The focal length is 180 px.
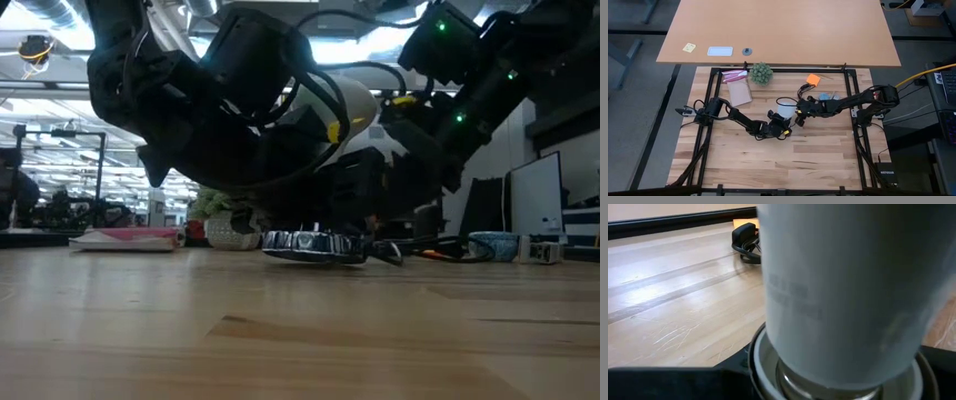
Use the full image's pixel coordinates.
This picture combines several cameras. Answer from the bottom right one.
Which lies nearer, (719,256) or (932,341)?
(932,341)

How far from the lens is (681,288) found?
8.12 inches

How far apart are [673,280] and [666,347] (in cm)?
10.3

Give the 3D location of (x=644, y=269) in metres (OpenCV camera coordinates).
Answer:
(-0.181, -0.044, 0.227)

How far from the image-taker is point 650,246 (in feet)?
0.913

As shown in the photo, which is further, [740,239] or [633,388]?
[740,239]

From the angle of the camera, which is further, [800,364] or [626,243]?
[626,243]

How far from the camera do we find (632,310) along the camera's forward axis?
172 mm

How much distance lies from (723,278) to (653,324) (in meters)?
0.096

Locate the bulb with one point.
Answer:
[847,285]

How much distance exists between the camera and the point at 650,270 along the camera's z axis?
0.228 m

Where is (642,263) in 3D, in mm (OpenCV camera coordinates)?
(-194, -56, 239)

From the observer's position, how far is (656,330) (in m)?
0.157

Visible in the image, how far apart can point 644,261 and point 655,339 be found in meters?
0.156

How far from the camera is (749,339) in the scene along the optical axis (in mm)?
161

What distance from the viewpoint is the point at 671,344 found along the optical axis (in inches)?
5.81

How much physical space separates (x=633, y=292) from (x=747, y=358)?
0.201 metres

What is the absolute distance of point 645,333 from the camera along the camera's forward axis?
0.506 ft
